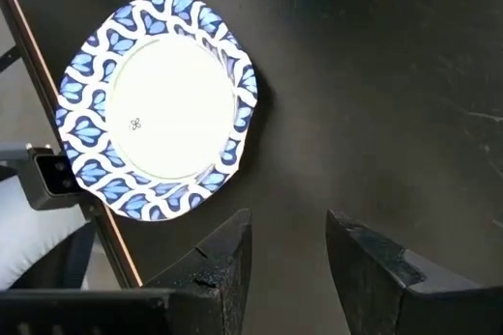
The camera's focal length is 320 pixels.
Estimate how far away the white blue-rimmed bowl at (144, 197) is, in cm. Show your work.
Real size ≈ 17.8 cm
Edge pixels: (81, 185), (231, 35)
Apparent size = sqrt((231 - 81)^2 + (185 - 35)^2) = 212 px
Distance from the camera = focal length * real size / apparent size = 320 * 17.8 / 212 = 26.9 cm
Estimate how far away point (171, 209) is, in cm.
25.0
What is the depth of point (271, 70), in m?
0.28
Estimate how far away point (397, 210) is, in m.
0.25
